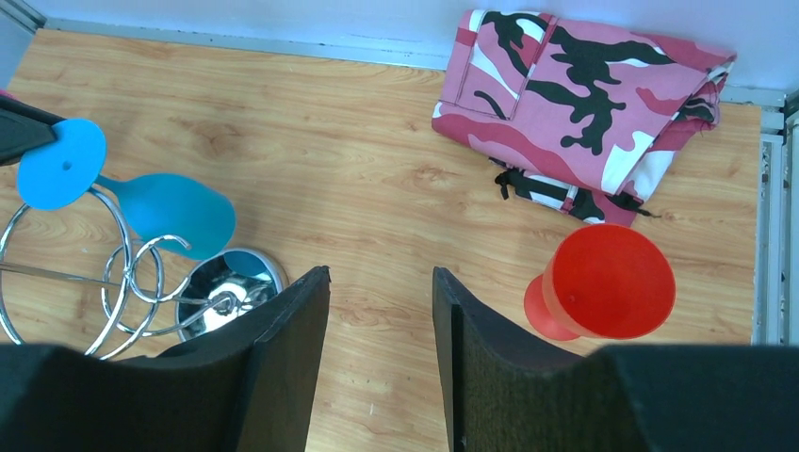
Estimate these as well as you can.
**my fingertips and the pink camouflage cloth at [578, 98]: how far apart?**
About 362mm

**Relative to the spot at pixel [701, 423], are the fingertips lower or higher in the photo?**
Higher

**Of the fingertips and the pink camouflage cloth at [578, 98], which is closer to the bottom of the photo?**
The fingertips

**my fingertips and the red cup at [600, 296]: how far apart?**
About 286mm

